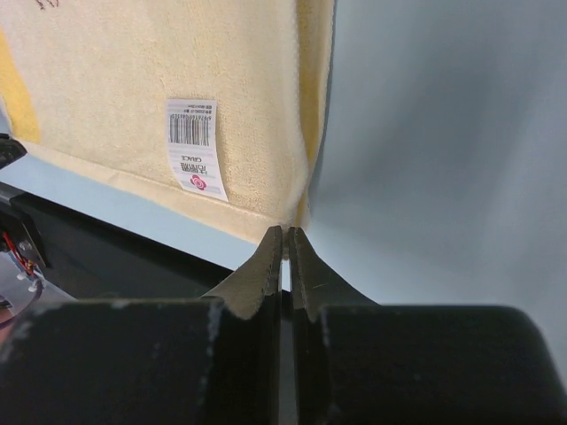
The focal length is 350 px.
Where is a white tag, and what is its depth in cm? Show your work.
Position in the image: (191, 119)
Opposite edges: (188, 100), (199, 193)
Span in the image = √((199 - 188)² + (193 - 100)²) = 94 px
True span ≈ 5.1 cm
Distance = focal length · true span / span in the image = 350 · 5.1 / 94 = 19.0 cm
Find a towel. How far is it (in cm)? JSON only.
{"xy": [91, 70], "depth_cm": 20.3}
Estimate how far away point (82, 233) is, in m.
0.29
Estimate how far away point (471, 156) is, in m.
0.11
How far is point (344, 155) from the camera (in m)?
0.14
